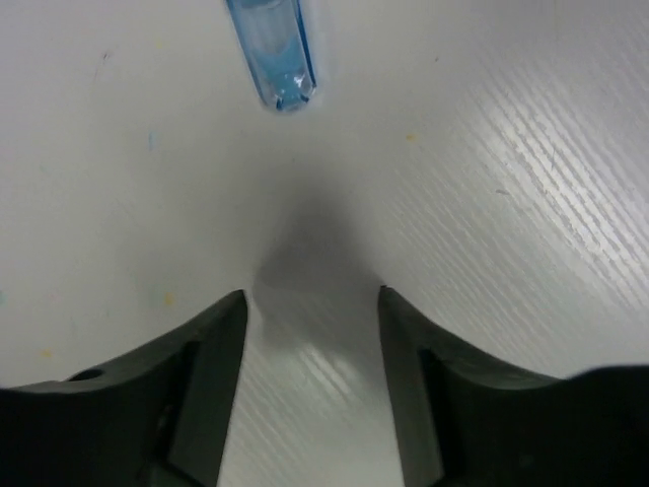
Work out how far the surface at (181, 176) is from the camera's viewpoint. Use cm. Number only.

15.4

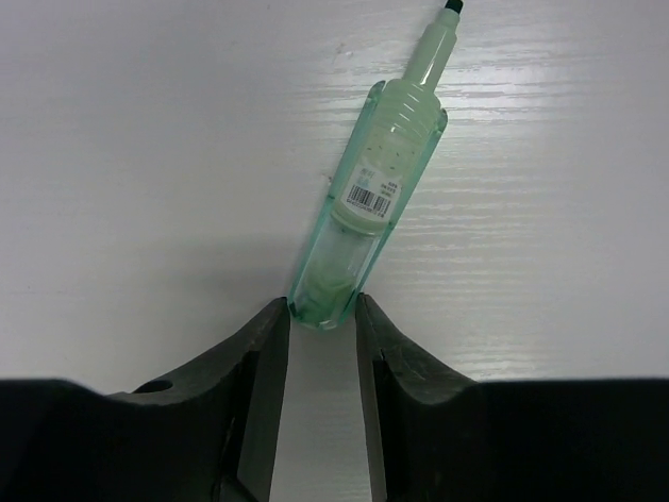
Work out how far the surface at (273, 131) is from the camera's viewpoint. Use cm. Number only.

14.3

